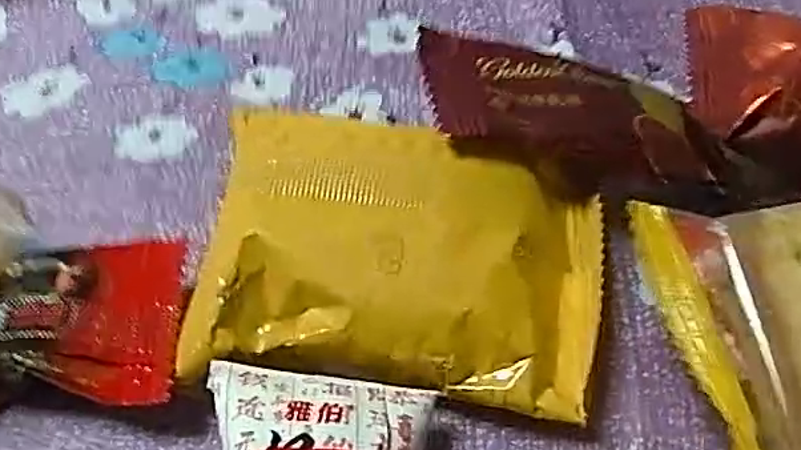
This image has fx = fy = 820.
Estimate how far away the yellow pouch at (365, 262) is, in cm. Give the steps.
Actual size: about 7.1 cm
Edge pixels: (206, 247), (606, 285)
Size in the image = sqrt((606 - 206)^2 + (285 - 247)^2) = 402 px
Distance from the camera = focal length * actual size / size in the image = 820 * 7.1 / 402 = 14.5 cm
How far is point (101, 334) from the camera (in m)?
0.145
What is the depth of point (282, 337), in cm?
13.8
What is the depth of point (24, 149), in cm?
20.4
